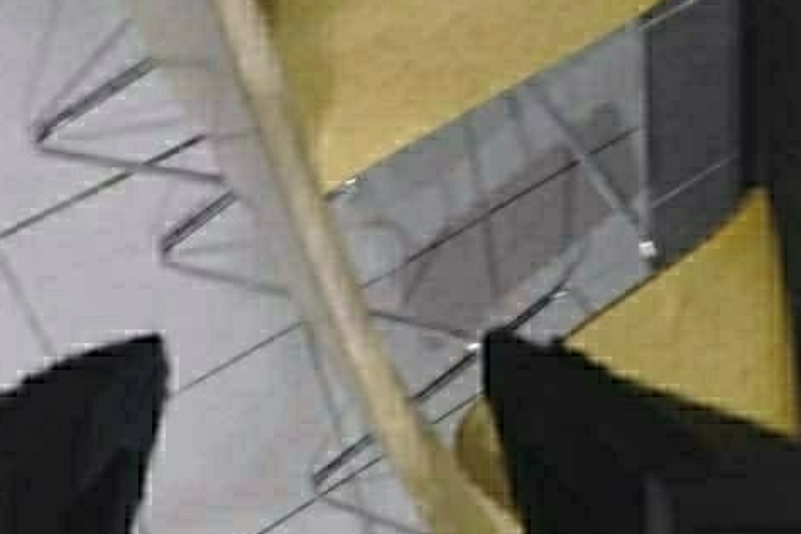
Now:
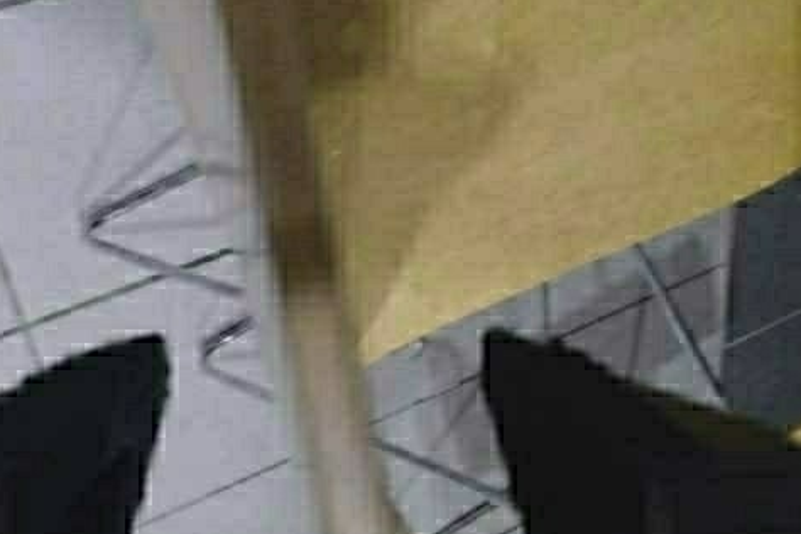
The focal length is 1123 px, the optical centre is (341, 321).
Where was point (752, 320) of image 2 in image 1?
[672, 171]
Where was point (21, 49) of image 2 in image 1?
out of view
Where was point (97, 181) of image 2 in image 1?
[38, 96]
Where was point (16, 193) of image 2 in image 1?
out of view
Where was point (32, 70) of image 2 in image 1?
out of view
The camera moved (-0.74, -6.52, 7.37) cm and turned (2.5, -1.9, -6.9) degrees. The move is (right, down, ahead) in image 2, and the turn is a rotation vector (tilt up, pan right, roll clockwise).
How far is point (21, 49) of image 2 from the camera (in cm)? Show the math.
In image 1: out of view, so can't triangulate
Depth by eye ~ 82.9 cm
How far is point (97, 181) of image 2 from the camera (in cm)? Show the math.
In image 1: (38, 96)
Lens distortion: small
Without the rotation = (38, 96) rotated by (-2.5, 1.9, 6.9) degrees = (106, 116)
Shift in y = 116 - 181 = -65 px
Pixels from centre = 116 - 321 = -205 px
Depth = (focal length * move down - pixels from centre * move ahead) / shift = (1123 * (-6.52) - (-205) * 7.37) / (-65) = (-7321.96 - (-1510.85)) / (-65) = -5811.11 / (-65) = 89.4 cm
